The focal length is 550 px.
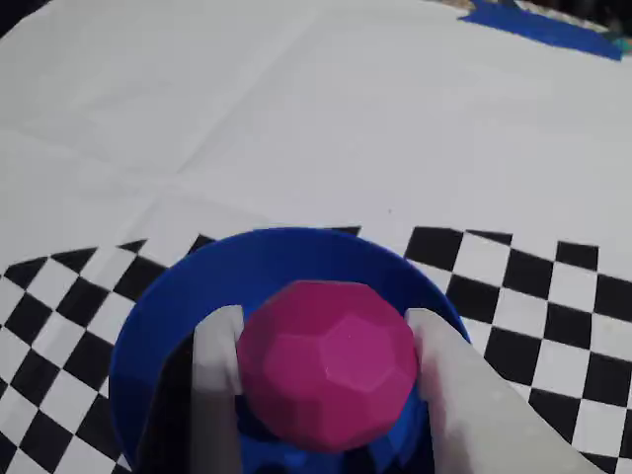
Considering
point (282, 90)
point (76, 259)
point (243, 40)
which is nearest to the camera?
point (76, 259)

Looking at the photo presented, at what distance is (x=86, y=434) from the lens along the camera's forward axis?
156 millimetres

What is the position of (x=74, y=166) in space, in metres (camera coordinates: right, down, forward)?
(-0.146, -0.035, 0.246)

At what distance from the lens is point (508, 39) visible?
1.067ft

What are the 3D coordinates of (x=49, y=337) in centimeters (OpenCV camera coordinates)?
(-12.2, 4.2, 18.0)

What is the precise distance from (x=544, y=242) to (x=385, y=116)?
0.104 metres

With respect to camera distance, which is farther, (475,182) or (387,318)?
(475,182)

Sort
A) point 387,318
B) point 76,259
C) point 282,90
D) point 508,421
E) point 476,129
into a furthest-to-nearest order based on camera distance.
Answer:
1. point 282,90
2. point 476,129
3. point 76,259
4. point 387,318
5. point 508,421

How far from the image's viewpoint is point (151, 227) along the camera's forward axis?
0.219 m

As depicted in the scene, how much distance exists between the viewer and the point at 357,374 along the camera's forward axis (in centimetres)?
9.6

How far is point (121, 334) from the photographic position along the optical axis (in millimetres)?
140

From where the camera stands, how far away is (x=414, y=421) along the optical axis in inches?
6.48

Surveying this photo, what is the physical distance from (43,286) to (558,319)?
21.1 cm

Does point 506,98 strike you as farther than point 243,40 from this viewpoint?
No

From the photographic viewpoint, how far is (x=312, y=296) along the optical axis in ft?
0.350

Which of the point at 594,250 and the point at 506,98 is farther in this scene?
the point at 506,98

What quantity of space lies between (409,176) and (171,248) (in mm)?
108

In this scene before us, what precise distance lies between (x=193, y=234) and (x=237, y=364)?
122 millimetres

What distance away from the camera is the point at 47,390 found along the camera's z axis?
165 millimetres

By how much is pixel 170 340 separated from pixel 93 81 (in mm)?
218

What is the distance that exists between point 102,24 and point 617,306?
40.3 cm

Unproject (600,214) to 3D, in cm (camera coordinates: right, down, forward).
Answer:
(11.2, -0.8, 22.4)

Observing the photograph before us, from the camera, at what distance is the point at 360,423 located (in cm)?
9.6
